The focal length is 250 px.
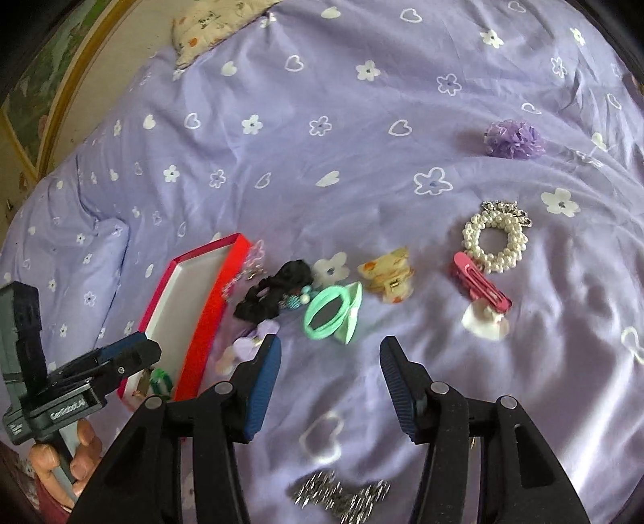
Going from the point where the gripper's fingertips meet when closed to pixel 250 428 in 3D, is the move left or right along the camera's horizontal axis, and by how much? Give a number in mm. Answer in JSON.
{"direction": "left", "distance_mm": 26}

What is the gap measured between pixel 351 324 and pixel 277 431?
4.01 inches

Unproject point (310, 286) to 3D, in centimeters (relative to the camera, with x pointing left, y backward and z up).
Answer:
(1.7, -23.9, -1.0)

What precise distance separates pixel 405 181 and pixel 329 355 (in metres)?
0.20

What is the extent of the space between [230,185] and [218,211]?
60 mm

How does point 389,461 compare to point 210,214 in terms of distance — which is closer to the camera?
point 389,461

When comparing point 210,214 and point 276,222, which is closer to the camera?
point 276,222

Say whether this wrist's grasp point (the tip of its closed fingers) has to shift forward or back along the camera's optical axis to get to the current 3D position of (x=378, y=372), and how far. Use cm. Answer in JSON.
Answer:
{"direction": "forward", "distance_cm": 3.0}

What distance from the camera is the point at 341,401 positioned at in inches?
6.13

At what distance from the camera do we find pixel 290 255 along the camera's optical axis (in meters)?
0.28

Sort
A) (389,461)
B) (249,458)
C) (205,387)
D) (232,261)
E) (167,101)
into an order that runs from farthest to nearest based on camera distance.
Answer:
(167,101)
(232,261)
(205,387)
(249,458)
(389,461)

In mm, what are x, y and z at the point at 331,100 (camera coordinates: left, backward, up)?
(-6, -365, 318)

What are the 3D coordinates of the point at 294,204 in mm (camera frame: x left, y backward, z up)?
(46, -329, 98)

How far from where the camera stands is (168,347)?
1.008 ft

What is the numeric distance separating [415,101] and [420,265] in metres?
0.32

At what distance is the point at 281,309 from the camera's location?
0.774 feet

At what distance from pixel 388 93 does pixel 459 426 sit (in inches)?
18.02

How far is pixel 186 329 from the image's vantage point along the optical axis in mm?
309

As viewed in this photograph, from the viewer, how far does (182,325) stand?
32.1cm

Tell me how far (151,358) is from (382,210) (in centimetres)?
25.1

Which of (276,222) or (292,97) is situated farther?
(292,97)

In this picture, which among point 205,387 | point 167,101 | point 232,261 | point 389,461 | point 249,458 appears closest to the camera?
point 389,461

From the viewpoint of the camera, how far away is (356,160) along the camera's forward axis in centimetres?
32.0

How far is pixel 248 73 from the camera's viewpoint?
13.92 inches

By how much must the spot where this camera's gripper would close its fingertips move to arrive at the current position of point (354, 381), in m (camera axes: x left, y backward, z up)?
(-0.018, -0.033, -0.037)

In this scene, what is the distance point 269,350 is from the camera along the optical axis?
0.10 metres

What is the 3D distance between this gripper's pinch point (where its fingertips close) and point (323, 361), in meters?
0.06
